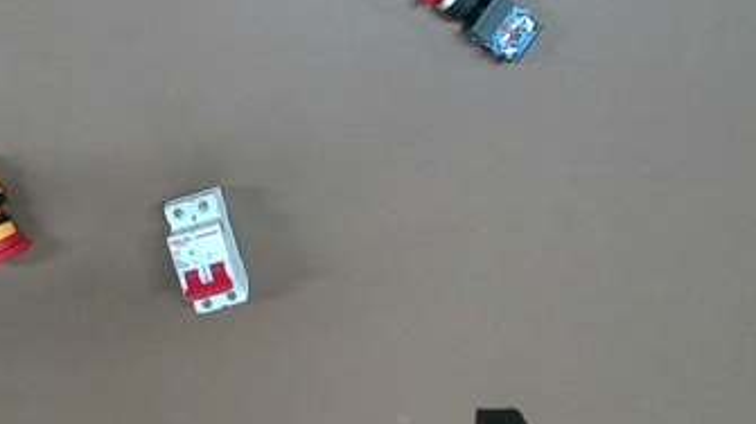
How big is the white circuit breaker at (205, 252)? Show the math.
Actual size ≈ 7.7 cm
Endpoints: (188, 194), (221, 307)
Apparent size = sqrt((221 - 188)^2 + (307 - 194)^2) = 118 px
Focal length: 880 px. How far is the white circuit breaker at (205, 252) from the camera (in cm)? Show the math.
Distance = focal length * actual size / apparent size = 880 * 7.7 / 118 = 57.4 cm
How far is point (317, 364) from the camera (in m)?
0.633
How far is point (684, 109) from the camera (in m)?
0.614
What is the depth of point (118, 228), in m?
0.627
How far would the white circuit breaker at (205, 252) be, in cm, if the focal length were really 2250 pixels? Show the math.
Distance = focal length * actual size / apparent size = 2250 * 7.7 / 118 = 146.8 cm
